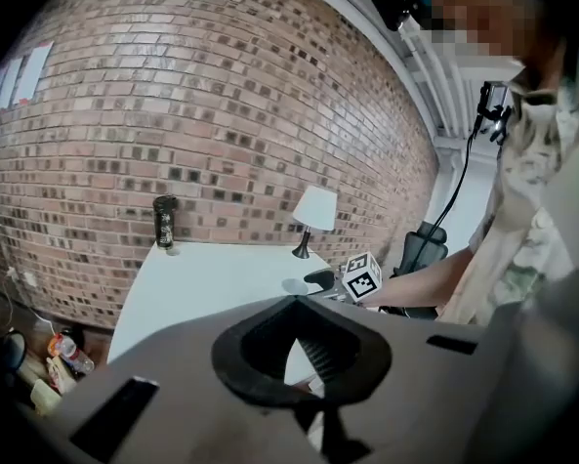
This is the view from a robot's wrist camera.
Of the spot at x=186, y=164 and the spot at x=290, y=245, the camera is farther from the spot at x=290, y=245.
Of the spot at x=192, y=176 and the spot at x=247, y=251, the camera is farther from the spot at x=247, y=251.
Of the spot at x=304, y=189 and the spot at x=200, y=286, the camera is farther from the spot at x=304, y=189.
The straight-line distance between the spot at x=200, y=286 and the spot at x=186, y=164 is 457 millimeters.
